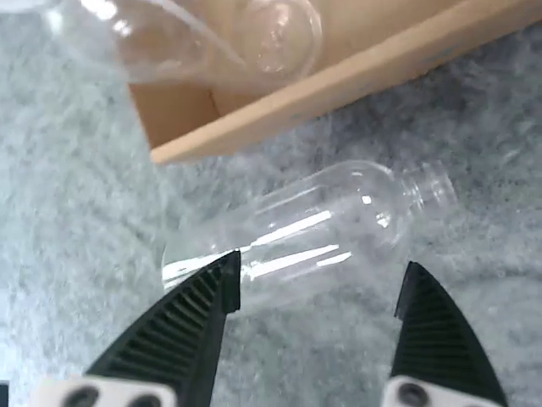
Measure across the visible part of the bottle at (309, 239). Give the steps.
Physical size: about 5.5 cm
Endpoints: (287, 186), (330, 287)
Apparent size = sqrt((330 - 287)^2 + (287 - 186)^2) = 110 px
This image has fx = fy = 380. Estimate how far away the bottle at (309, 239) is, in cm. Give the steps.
Depth = focal length * physical size / apparent size = 380 * 5.5 / 110 = 19.0 cm
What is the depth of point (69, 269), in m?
0.294
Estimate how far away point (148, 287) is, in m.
0.256
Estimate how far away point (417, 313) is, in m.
0.103
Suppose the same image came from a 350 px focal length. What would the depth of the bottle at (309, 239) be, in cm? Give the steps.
Depth = focal length * physical size / apparent size = 350 * 5.5 / 110 = 17.5 cm
